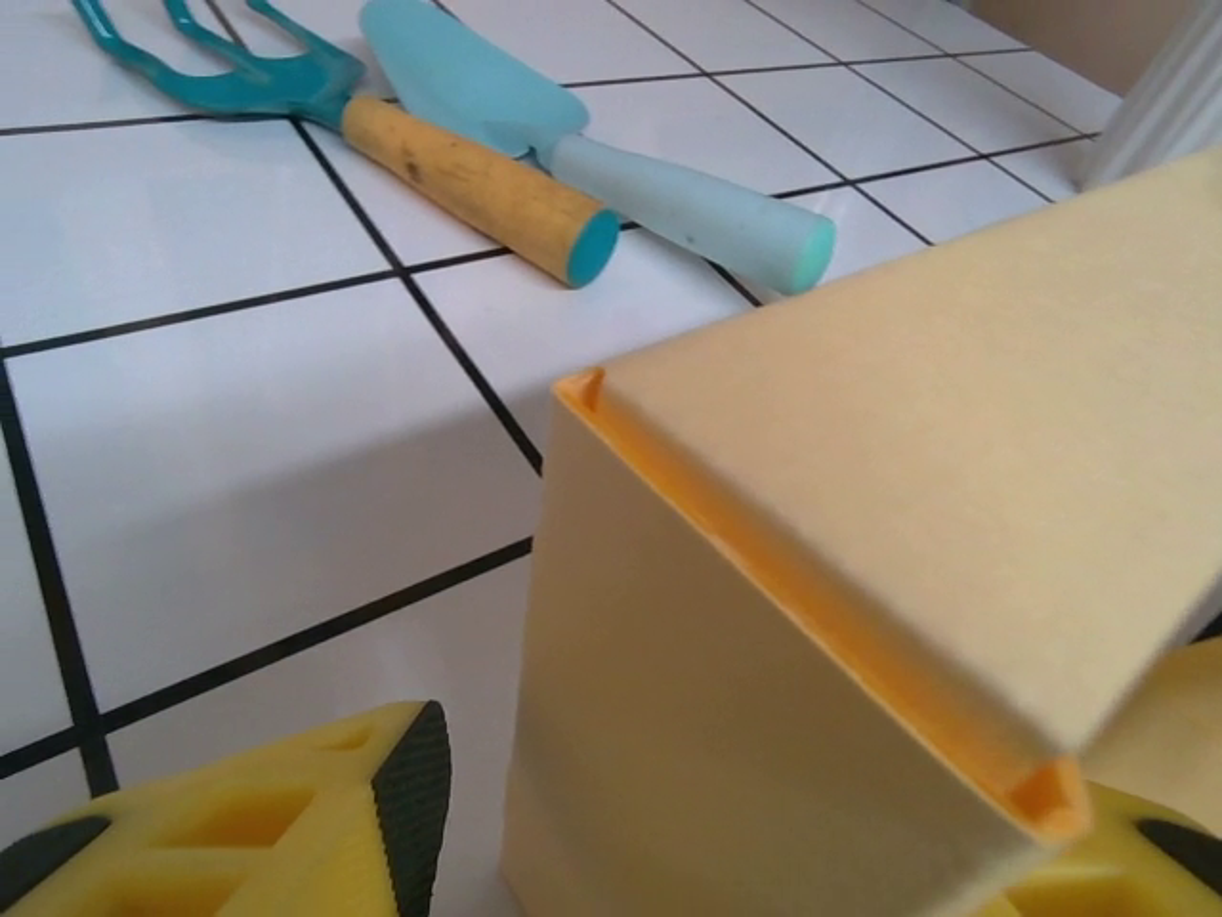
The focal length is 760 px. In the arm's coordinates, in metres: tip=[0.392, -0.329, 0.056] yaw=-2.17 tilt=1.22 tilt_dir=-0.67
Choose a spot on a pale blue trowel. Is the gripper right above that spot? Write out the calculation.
Pale blue trowel: at (455, 81)
Going straight down, the gripper lands at: (618, 737)
Gap right in the image: about -0.056 m
Gap up in the image: about 0.255 m
Image right, in the arm's axes = (cos(yaw), sin(yaw)) = (cos(-2.17), sin(-2.17)) = (-0.564, -0.826)
Image up, in the arm's axes = (-sin(yaw), cos(yaw)) = (0.826, -0.564)
Move = gap right * image right + gap up * image up = -0.056 * (-0.564, -0.826) + 0.255 * (0.826, -0.564) = (0.242, -0.098) m
New position = tip + move = (0.392, -0.329) + (0.242, -0.098) = (0.634, -0.427) m
Length of the move = sqrt(0.242^2 + (-0.098)^2) = 0.261 m
Lined up (within 0.02 m)? 0.261 >= 0.02, so no
